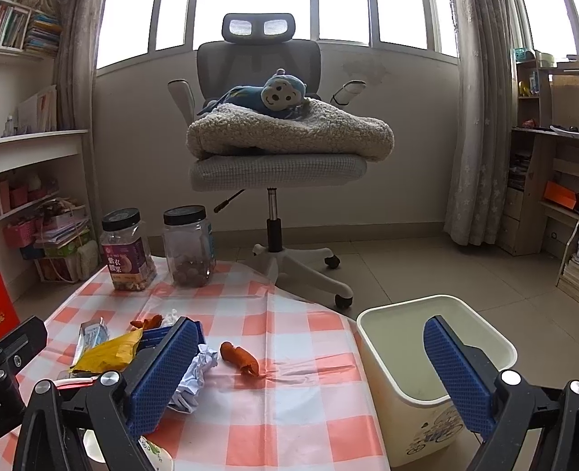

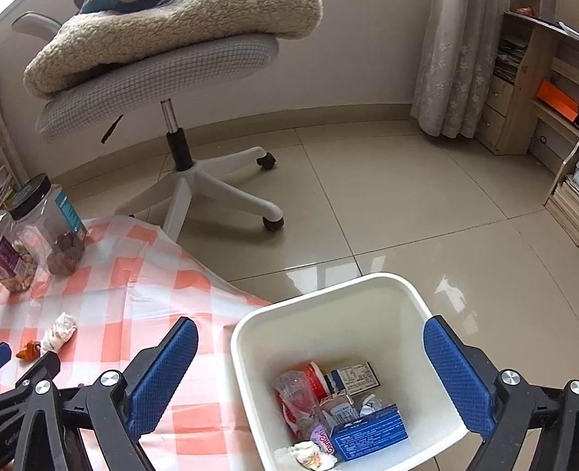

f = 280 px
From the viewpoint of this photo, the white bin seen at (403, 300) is 32 cm away.
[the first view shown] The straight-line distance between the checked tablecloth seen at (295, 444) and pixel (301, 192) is 127 cm.
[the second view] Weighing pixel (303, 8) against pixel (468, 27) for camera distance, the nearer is pixel (303, 8).
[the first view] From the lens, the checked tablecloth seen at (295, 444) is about 23 cm away.
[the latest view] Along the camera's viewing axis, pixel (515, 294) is 55 cm out.
